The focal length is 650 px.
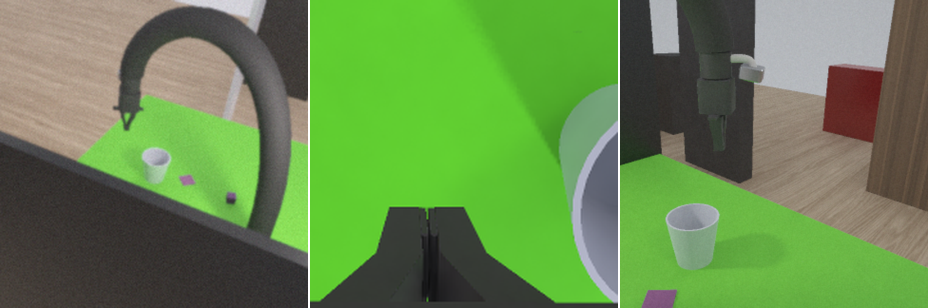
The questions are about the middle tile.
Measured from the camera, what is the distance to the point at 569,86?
32.1 cm

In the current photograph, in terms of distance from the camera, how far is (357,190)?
0.329 meters

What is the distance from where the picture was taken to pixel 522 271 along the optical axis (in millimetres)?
346

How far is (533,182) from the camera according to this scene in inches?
13.13

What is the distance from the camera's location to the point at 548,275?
34.7 cm

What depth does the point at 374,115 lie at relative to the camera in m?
0.319
